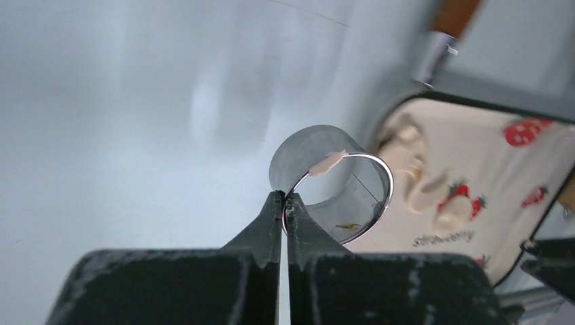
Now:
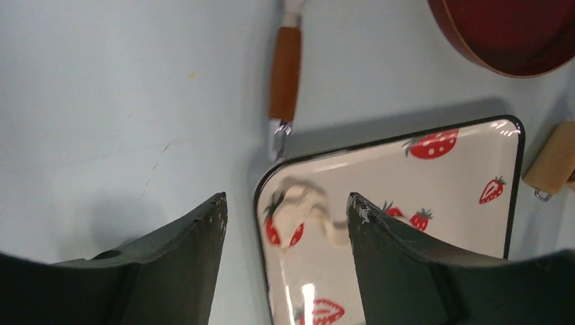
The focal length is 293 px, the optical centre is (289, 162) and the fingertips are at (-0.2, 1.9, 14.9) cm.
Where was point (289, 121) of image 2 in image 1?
[456, 39]
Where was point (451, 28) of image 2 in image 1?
out of view
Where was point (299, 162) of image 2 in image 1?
[429, 100]
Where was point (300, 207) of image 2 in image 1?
[408, 152]
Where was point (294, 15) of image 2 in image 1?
out of view
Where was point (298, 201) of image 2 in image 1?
[409, 145]
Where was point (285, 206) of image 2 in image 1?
[396, 146]
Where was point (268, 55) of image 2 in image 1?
out of view
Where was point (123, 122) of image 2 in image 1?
out of view
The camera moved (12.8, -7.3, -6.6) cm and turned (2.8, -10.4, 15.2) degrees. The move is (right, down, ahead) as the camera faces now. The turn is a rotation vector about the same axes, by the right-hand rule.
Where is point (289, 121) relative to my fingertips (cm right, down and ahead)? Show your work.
In image 1: (456, 39)
Lens distortion: small
Corrected for the turn = (456, 39) rotated by (-2.8, 10.4, -15.2) degrees = (487, -8)
Parallax in x = 487 − 289 = 198 px
Pixels from centre = 487 − 289 = 198 px
Depth = (focal length × move right − pixels from centre × move ahead) / parallax = (293 × 12.8 − 198 × (-6.6)) / 198 = (3750.4 − (-1306.8)) / 198 = 5057.2 / 198 = 25.5 cm
Right of the camera = (x − centre x) × depth / focal length = (289 − 289) × 25.5 / 293 = 0.0 cm
Down from the camera = (y − centre y) × depth / focal length = (121 − 162) × 25.5 / 293 = -3.6 cm
Offset = (right, down, depth) − fingertips = (0.0, -3.6, 25.5) − (-0.2, 1.9, 14.9) = (0.2, -5.5, 10.6) cm
Between the fingers? no
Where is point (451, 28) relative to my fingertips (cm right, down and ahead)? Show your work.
In image 1: out of view, so can't triangulate
Depth ≈ 28.1 cm
Right of the camera ≈ 15.8 cm
Down from the camera ≈ -13.1 cm
Offset = (right, down, depth) − fingertips = (15.8, -13.1, 28.1) − (-0.2, 1.9, 14.9) = (16.0, -15.0, 13.2) cm
Between the fingers? no
